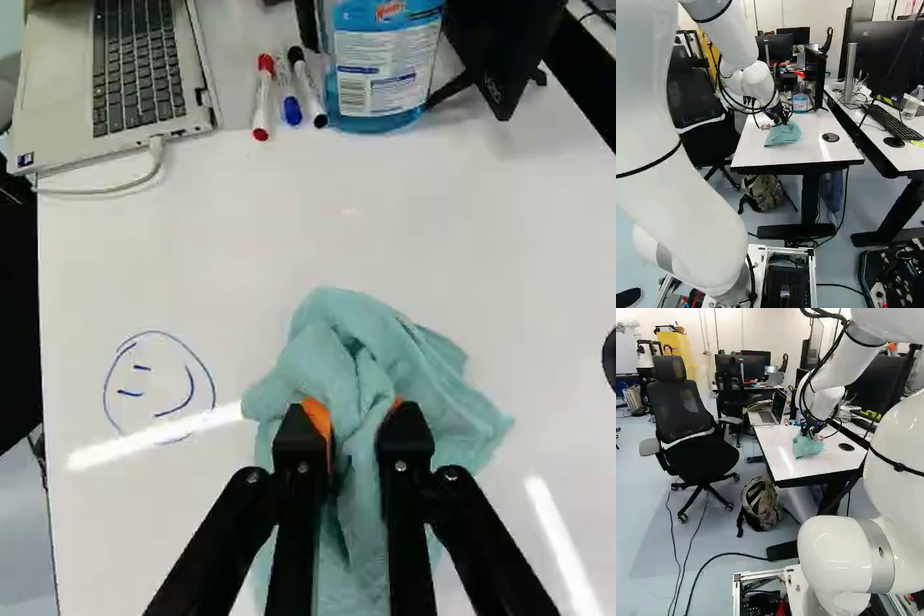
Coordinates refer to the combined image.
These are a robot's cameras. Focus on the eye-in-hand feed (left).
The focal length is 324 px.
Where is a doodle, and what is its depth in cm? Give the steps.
Position in the image: (159, 388)
Opposite edges: (103, 391), (201, 363)
Span in pixels = √((201 − 103)² + (391 − 363)²) = 102 px
Physical span ≈ 8.1 cm
Depth = focal length × physical span ÷ span in pixels = 324 × 8.1 ÷ 102 = 25.7 cm
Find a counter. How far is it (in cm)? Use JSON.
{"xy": [517, 256], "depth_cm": 30.3}
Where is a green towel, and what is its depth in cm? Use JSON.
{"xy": [382, 347], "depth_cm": 15.6}
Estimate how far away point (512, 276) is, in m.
0.296
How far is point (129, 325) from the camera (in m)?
0.283
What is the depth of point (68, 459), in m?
0.246
